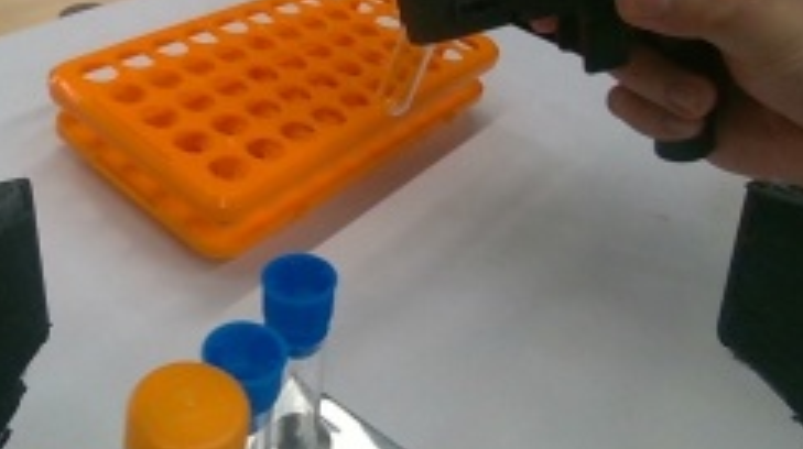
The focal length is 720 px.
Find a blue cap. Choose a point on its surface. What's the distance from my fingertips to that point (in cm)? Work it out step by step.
Where the fingertips would meet: at (370, 207), depth ≈ 11.2 cm
Blue cap: at (299, 275), depth ≈ 15.5 cm
Forward = object depth - fingertip depth = 15.5 - 11.2 = 4.3 cm
Right of the fingertips ≈ -1.2 cm
Down from the fingertips ≈ 1.5 cm
Total distance = sqrt(forward^2 + right^2 + down^2) = sqrt(4.3^2 + (-1.2)^2 + 1.5^2) = 4.7 cm
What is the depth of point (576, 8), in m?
0.266
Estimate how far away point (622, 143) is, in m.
0.469
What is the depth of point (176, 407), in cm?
12.0
